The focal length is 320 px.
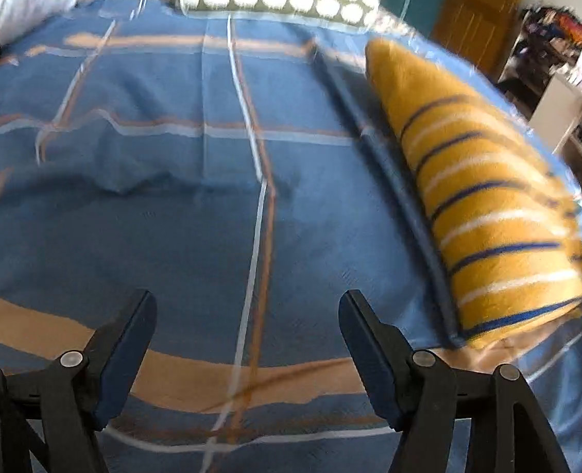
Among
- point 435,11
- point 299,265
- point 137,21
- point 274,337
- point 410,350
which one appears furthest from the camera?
point 435,11

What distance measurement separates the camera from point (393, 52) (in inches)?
10.56

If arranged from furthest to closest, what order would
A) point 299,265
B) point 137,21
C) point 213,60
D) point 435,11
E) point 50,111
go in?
point 435,11 → point 137,21 → point 213,60 → point 50,111 → point 299,265

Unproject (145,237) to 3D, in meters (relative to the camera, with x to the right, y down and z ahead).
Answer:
(-0.077, 0.002, 0.157)

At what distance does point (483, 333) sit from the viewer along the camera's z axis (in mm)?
144

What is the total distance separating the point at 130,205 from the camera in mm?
166

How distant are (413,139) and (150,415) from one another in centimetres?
24.4

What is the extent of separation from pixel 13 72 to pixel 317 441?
0.448 m

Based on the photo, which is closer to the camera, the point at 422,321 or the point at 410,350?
the point at 410,350

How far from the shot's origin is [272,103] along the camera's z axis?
28.1cm

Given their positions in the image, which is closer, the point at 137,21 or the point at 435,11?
the point at 137,21

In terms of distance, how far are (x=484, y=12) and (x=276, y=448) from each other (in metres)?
3.015

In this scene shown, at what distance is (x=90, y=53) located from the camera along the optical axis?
0.281 m

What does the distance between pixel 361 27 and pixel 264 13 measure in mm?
202

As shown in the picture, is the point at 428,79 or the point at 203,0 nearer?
the point at 428,79

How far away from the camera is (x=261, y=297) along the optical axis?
15.6 cm

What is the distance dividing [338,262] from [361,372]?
9.4cm

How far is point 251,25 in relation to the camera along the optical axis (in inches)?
16.99

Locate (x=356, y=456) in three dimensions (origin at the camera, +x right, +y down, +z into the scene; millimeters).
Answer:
(31, 94, 110)

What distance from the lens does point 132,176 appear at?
0.177 metres

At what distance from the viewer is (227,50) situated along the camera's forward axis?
0.348 m

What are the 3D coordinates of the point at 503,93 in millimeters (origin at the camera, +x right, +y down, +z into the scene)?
(1586, -974, 1747)

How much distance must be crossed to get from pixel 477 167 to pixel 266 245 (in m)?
0.150
